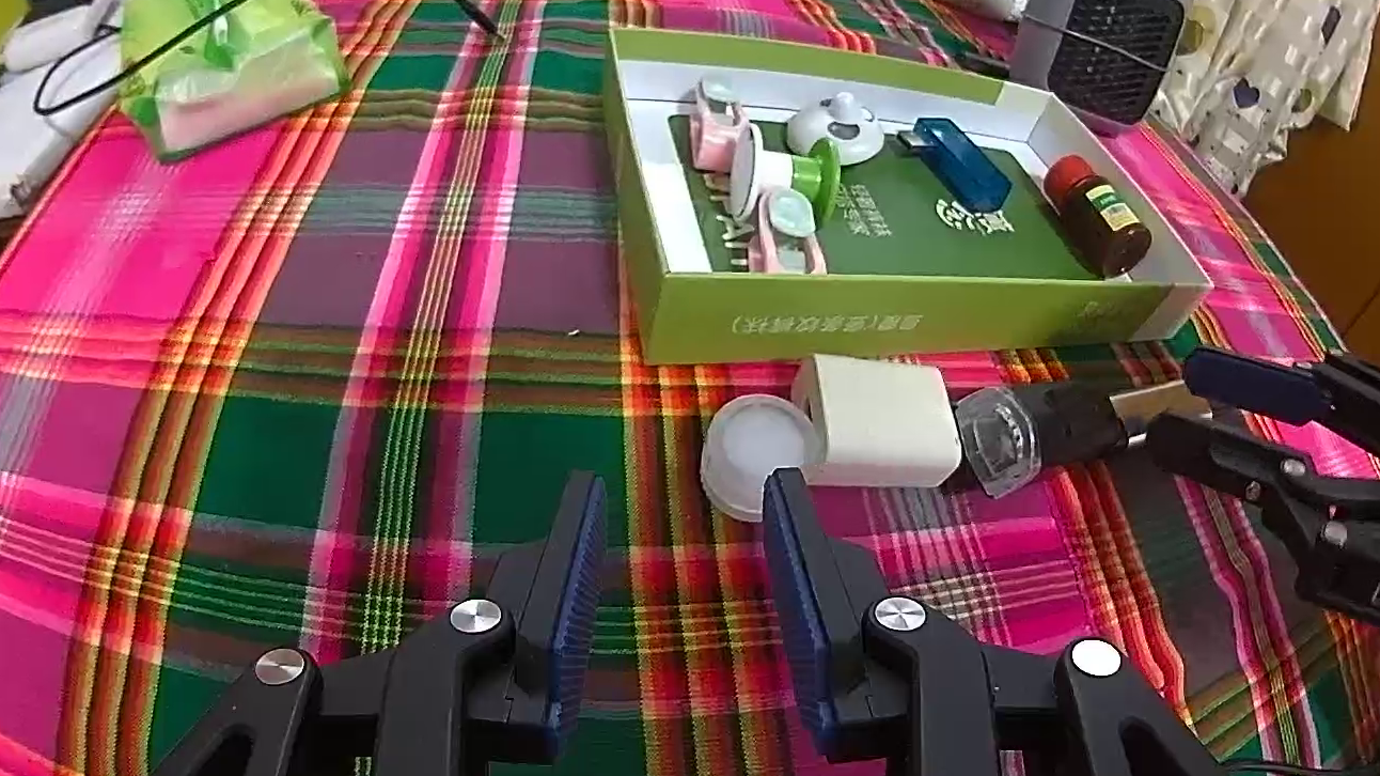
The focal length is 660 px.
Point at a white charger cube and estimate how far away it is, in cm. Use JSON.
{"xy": [879, 415], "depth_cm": 15.7}
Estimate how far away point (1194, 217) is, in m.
0.33
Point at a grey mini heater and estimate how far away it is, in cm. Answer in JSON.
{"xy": [1104, 14], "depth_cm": 30.5}
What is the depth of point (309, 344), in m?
0.17
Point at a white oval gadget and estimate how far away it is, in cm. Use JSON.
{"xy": [761, 434], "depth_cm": 15.2}
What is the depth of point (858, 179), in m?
0.26
